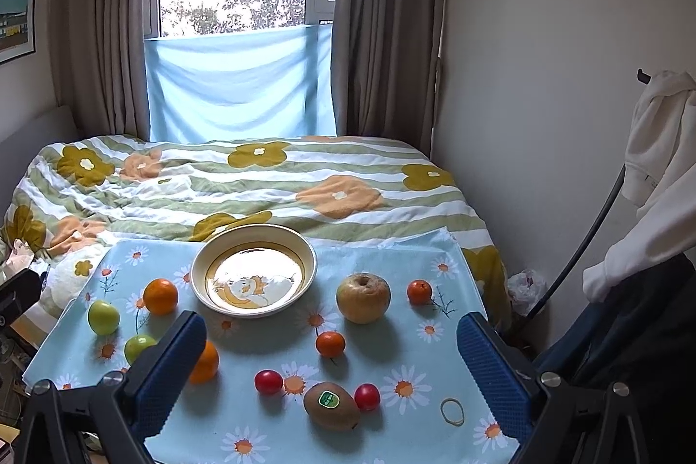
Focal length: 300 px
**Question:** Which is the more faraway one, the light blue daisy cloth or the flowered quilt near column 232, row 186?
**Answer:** The flowered quilt.

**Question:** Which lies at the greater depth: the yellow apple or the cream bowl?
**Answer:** The cream bowl.

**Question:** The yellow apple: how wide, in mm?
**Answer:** Approx. 72 mm.

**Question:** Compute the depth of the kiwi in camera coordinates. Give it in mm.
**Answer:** Approx. 272 mm.

